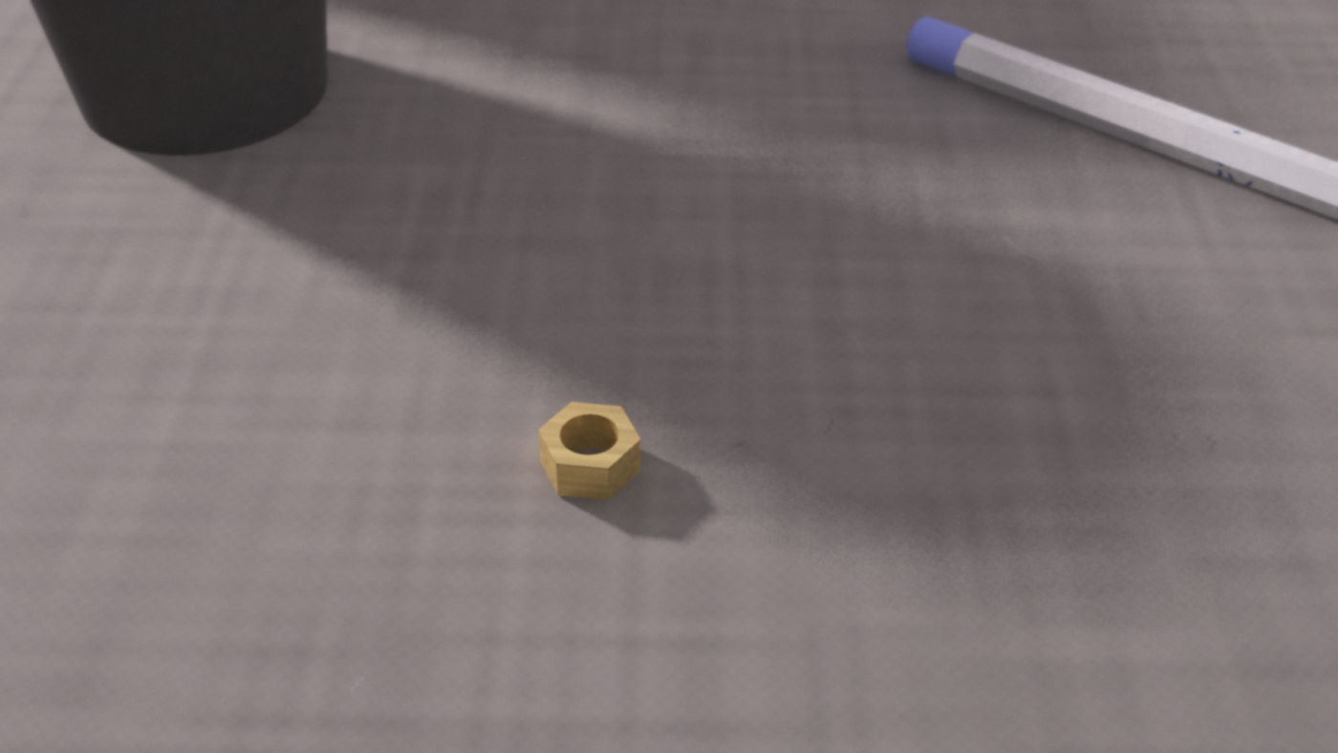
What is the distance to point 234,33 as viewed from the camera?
0.263m

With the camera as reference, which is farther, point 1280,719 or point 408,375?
point 408,375

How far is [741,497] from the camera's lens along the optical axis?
0.701 feet

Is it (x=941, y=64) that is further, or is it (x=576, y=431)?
(x=941, y=64)

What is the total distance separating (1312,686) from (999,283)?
0.286ft

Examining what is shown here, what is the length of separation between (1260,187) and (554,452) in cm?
14.6

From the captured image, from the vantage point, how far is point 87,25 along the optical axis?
25.8cm

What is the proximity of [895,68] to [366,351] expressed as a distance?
0.131 metres

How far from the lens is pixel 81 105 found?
279mm

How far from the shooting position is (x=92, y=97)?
273mm

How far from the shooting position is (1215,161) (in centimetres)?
27.3

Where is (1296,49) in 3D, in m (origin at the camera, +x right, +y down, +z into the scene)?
(0.132, -0.069, 0.313)

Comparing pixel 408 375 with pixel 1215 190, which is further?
pixel 1215 190

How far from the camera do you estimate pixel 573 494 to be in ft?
0.698

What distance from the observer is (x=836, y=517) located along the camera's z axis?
211 mm

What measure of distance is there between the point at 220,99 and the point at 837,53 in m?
0.124

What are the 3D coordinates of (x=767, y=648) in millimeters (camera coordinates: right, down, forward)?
(13, 35, 194)
